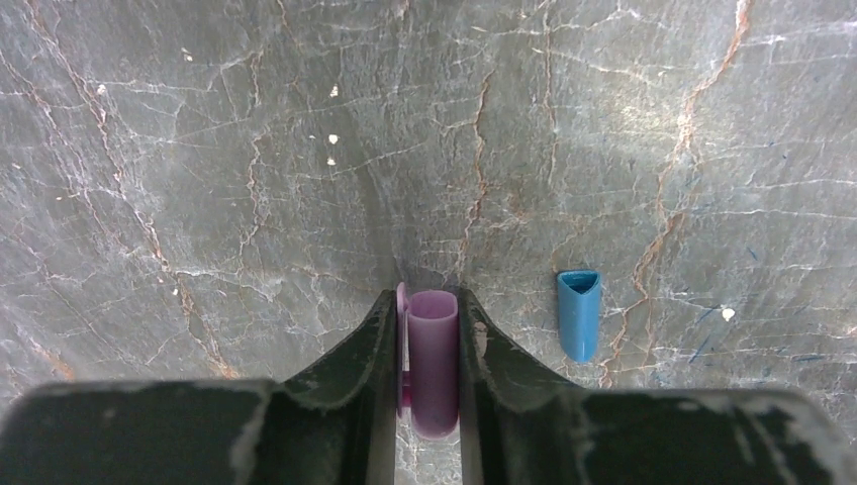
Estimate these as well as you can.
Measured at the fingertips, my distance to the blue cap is 4.9 cm.
